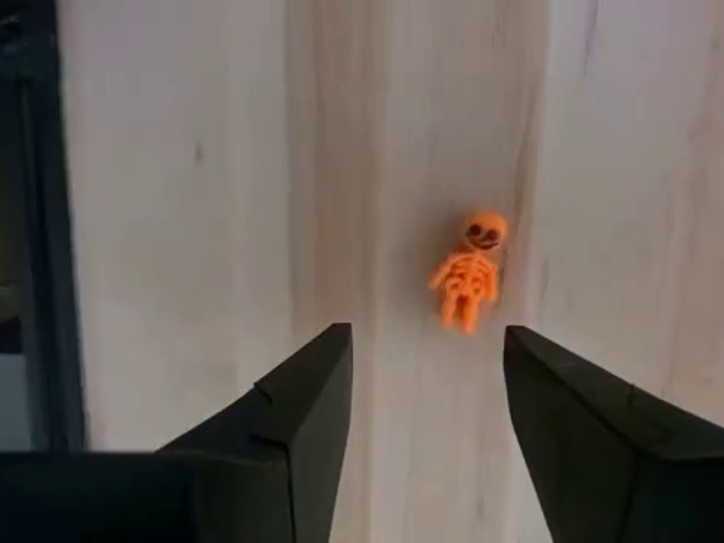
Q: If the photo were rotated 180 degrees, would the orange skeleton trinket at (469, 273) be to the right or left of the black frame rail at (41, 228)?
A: left
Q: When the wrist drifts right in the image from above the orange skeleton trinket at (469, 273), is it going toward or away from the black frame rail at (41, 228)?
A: away from
